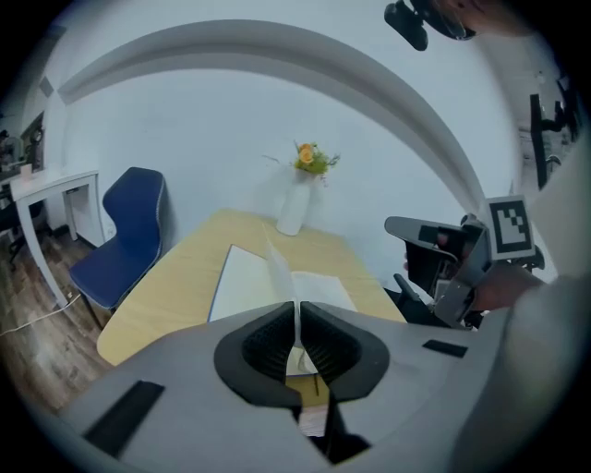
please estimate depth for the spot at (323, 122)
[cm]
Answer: 49 cm
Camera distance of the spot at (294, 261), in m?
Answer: 0.40 m
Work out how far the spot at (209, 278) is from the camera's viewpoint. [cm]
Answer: 25 cm
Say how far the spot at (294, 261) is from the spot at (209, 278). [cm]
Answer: 23 cm
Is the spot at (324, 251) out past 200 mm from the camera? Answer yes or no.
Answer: yes
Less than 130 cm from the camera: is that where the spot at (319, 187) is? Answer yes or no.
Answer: yes
